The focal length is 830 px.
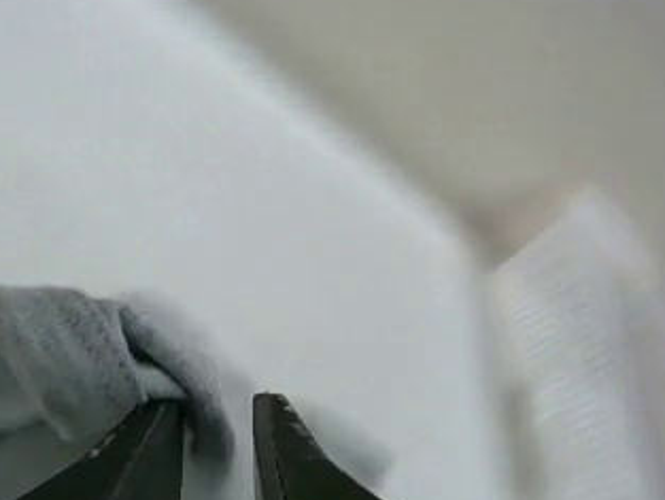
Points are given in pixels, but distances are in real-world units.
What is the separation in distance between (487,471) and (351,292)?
0.195 m

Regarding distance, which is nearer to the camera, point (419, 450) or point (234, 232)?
point (234, 232)

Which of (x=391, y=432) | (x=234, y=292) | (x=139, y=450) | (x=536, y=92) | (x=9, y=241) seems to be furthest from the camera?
(x=536, y=92)

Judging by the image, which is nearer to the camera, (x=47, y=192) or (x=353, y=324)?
(x=47, y=192)

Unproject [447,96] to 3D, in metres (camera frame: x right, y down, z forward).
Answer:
(0.093, -0.125, 0.714)

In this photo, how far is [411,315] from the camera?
2.210ft

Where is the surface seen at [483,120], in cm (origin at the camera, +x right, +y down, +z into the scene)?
(12.7, -11.0, 74.1)

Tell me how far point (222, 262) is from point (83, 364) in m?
0.359

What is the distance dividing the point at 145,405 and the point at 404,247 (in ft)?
1.926

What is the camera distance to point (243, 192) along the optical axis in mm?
552

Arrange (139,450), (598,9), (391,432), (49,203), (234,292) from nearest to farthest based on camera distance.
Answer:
(139,450) → (49,203) → (234,292) → (391,432) → (598,9)

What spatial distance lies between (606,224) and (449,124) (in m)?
0.221

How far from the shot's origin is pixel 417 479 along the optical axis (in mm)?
584

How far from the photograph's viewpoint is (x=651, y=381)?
0.912 m

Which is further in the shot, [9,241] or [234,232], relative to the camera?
[234,232]

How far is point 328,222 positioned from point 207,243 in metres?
0.147

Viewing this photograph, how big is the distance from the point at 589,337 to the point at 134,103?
18.02 inches

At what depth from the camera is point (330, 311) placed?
1.904 feet

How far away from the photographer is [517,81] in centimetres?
70.5

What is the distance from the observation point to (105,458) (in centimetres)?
10.4

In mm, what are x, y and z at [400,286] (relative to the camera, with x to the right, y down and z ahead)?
(54, 30, 680)

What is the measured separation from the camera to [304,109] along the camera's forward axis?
0.669 metres

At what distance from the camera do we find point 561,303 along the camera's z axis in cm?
76.7
